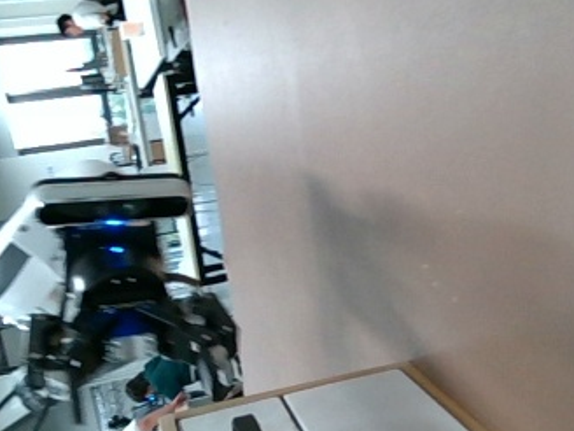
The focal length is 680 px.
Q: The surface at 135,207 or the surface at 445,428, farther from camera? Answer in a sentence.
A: The more distant is the surface at 135,207.
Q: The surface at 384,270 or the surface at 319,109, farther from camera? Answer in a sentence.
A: The more distant is the surface at 319,109.
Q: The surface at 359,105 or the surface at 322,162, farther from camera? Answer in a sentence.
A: The more distant is the surface at 322,162.
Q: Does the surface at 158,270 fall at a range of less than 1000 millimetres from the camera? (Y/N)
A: Y.
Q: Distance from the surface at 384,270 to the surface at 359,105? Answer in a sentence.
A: The distance is about 139 millimetres.
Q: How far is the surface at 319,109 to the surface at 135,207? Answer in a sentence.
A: My estimate is 209 millimetres.
